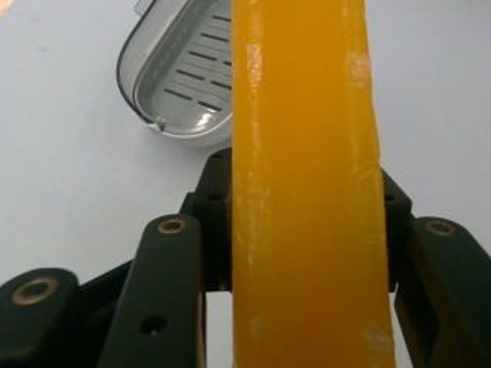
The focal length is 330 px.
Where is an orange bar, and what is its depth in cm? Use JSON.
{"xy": [307, 190], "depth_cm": 7.3}
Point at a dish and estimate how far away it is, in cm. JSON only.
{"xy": [180, 75], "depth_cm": 22.9}
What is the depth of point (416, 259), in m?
0.073
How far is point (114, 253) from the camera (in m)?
0.233
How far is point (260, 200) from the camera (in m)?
0.073
